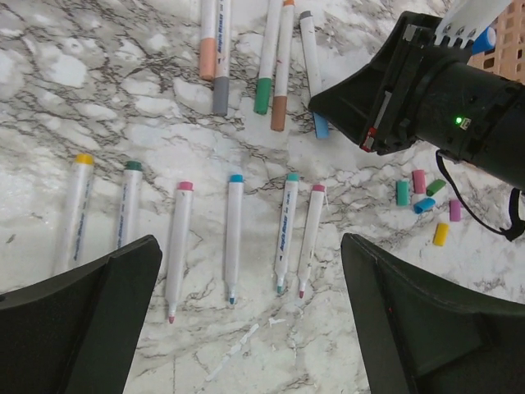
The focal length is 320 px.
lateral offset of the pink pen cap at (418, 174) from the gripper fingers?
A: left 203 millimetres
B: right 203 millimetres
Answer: B
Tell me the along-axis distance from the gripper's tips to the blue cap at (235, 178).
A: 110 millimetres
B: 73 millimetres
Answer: A
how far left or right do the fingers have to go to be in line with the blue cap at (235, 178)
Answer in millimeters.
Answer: left 17 millimetres
